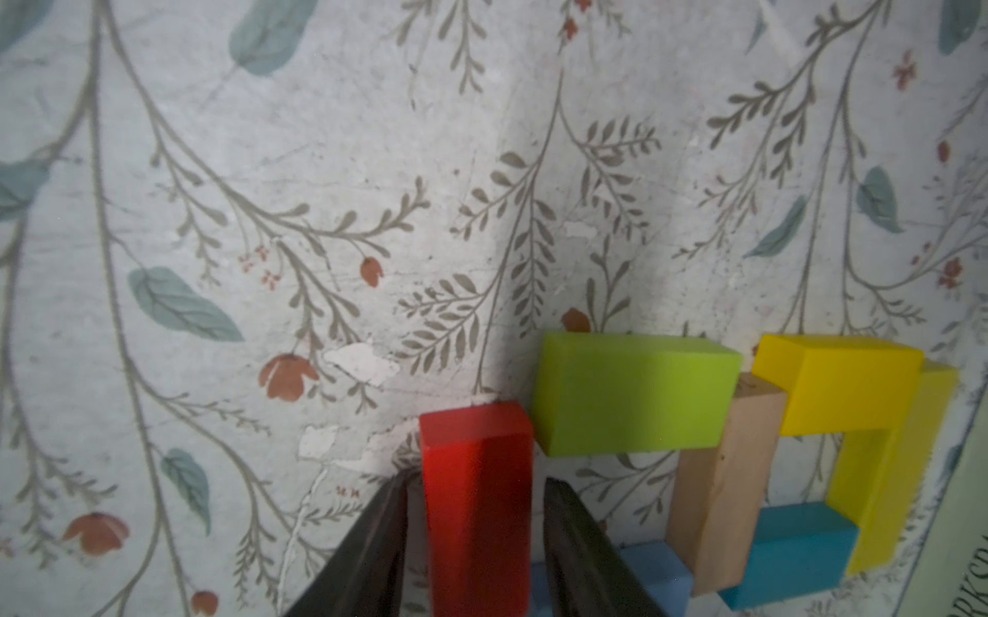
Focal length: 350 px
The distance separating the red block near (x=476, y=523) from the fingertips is 0.6 cm.
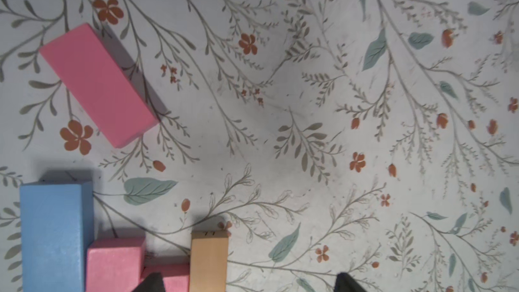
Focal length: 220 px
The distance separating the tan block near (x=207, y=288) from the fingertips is 6.0 cm.
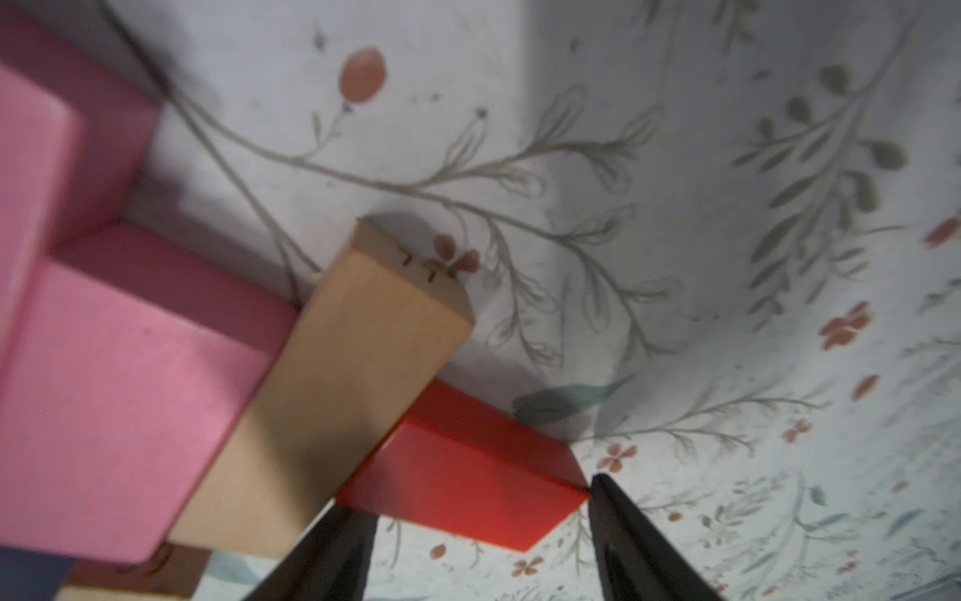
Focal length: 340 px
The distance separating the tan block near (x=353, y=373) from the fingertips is 5.7 cm.
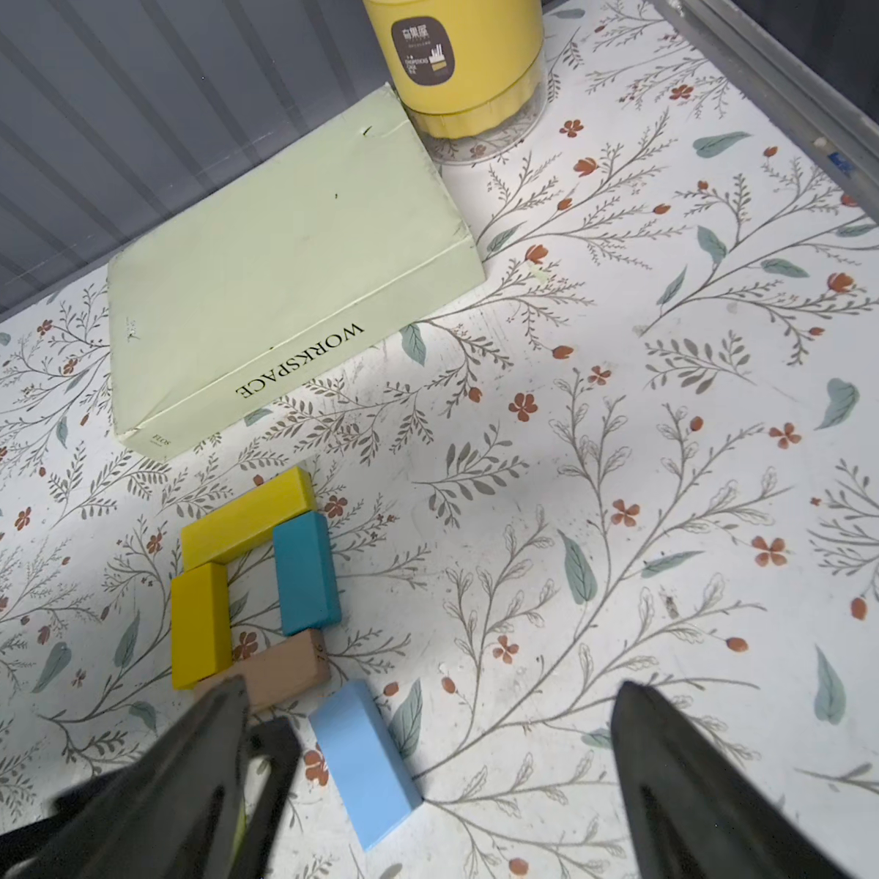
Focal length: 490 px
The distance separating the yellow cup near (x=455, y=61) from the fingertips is 35.3 cm.
